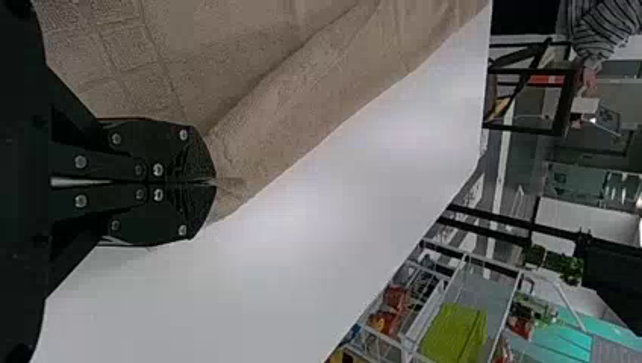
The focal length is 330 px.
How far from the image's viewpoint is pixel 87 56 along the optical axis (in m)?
0.198

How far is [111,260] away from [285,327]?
0.238 metres

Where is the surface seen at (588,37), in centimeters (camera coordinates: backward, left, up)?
(-157.3, -126.6, 69.2)

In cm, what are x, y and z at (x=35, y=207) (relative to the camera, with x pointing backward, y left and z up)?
(-8.7, 7.8, -0.7)

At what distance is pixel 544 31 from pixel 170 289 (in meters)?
2.292

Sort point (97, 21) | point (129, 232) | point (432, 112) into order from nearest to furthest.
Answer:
point (129, 232) → point (97, 21) → point (432, 112)

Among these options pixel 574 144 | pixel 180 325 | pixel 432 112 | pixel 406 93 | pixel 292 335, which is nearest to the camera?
pixel 180 325

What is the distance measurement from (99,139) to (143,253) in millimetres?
141

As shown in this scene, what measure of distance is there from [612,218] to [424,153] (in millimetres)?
10869

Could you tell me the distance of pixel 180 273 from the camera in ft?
0.923

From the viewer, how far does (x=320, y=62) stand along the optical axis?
35.6 cm

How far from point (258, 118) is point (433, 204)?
550 mm

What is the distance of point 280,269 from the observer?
0.382 meters

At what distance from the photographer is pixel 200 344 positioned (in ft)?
1.019

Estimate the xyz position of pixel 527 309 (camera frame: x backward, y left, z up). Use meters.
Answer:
(-1.586, -0.982, -0.630)

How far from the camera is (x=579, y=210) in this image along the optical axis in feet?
29.768

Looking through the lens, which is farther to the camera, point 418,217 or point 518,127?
point 518,127

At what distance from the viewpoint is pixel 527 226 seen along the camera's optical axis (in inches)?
76.70

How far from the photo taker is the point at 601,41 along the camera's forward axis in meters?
1.544

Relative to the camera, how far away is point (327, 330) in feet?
1.603

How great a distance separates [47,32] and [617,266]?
2.287 metres

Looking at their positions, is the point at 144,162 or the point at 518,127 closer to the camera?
the point at 144,162
